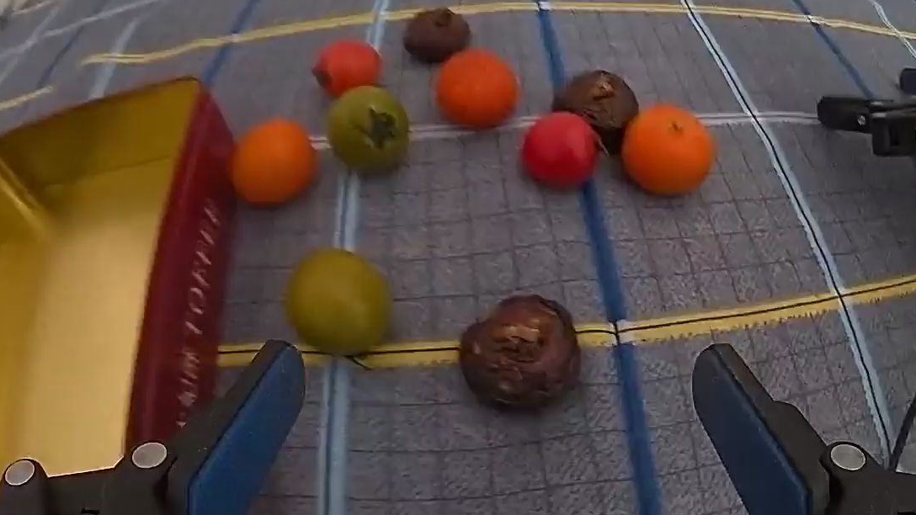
**Question:** Which of the wrinkled dark purple fruit located at (519, 358) or the yellow-green fruit located at (337, 301) would come nearer the other if slid rightward in the camera's view?
**Answer:** The yellow-green fruit.

**Question:** If y counts upward from the bottom of the image, does max(y of the wrinkled dark purple fruit located at (519, 358), y of the orange located at (272, 157)) equal the y of the wrinkled dark purple fruit located at (519, 358)?
**Answer:** No.

**Question:** Say someone nudges the orange located at (272, 157) straight away from the middle of the picture. Would it slide left or right?
**Answer:** Left.

**Question:** Poking the yellow-green fruit located at (337, 301) so it drifts away from the wrinkled dark purple fruit located at (519, 358): right or left side, as the camera sees it?
**Answer:** Right.

